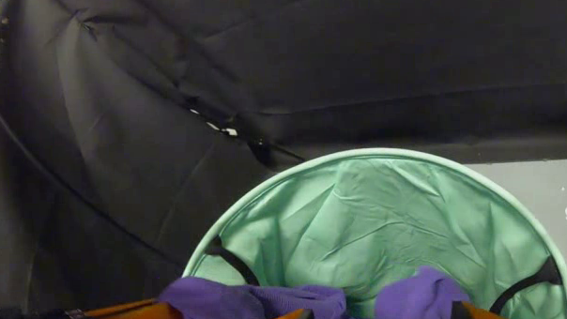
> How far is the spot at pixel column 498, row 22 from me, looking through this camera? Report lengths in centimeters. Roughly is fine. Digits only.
47
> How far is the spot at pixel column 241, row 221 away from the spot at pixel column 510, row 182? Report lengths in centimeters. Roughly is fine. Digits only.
83
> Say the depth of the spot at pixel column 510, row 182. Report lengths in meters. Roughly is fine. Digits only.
0.73
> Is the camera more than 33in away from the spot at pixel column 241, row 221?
no
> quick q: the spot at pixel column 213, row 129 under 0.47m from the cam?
no
